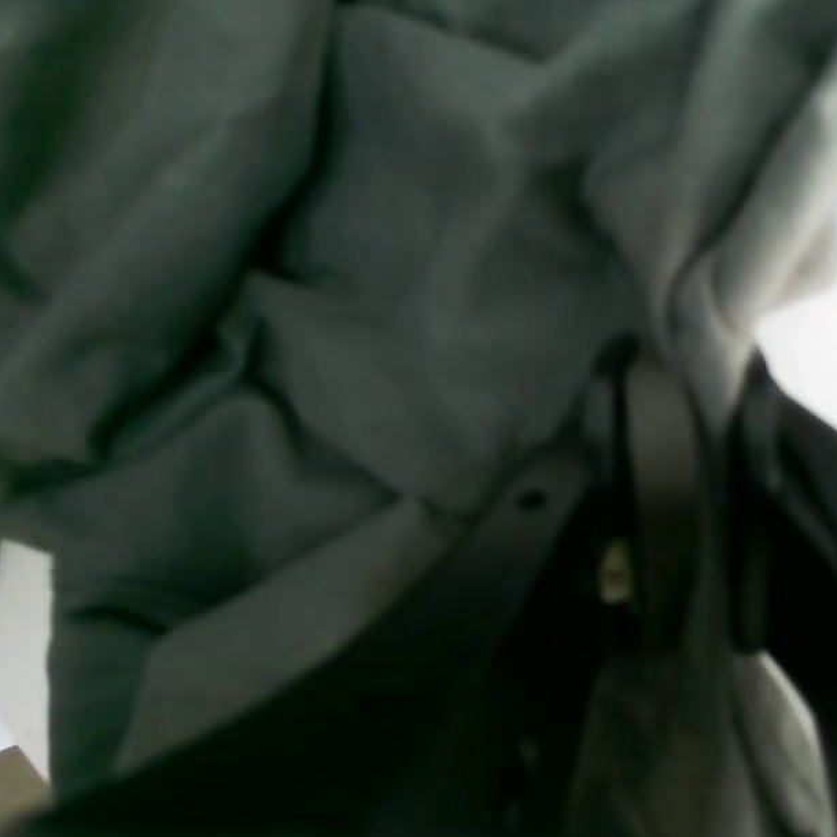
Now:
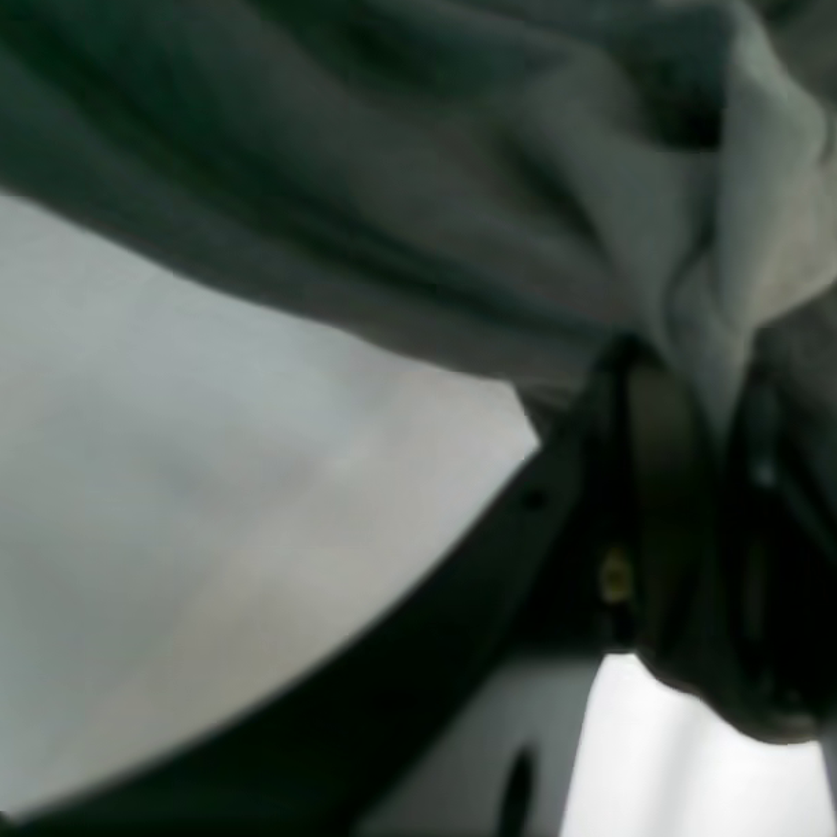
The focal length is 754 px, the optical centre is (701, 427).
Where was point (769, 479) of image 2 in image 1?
on the gripper
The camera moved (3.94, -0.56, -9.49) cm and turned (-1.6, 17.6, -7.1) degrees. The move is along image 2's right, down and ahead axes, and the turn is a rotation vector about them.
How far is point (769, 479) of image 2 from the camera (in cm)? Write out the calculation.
In image 1: it moves with the camera, so can't triangulate
Depth: about 9.3 cm
